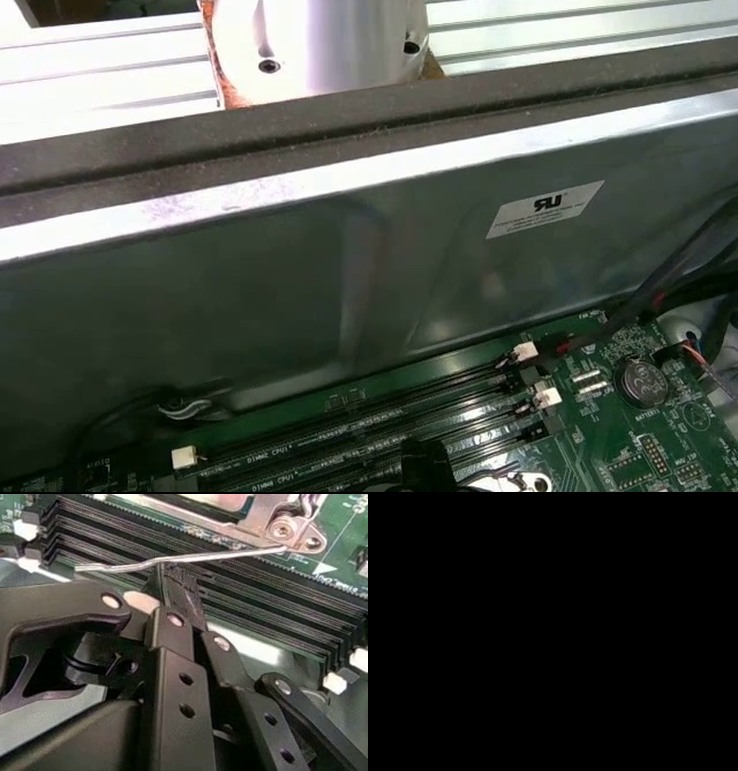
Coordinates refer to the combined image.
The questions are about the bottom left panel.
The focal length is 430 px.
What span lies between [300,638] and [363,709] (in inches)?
1.84

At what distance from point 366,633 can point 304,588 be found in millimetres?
27

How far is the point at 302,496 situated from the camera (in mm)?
140

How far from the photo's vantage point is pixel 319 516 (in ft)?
0.492

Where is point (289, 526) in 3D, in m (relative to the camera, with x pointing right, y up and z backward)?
(0.035, 0.035, -0.148)

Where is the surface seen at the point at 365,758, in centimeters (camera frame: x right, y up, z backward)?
(4.3, -3.0, -11.1)

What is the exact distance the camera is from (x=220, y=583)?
0.593ft

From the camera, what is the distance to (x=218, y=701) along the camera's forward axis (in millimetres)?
112

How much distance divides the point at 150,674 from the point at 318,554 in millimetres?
94

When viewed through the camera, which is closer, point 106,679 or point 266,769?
point 266,769

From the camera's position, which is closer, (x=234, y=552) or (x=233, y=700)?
(x=233, y=700)

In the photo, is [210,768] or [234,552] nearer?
[210,768]

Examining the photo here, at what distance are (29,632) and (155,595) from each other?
6.2 cm

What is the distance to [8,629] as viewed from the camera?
8.3 cm

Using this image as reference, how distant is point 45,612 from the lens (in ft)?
0.308

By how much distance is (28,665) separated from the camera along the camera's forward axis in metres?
0.097

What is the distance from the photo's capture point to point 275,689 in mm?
123

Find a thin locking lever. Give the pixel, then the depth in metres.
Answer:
(222, 559), 0.173 metres
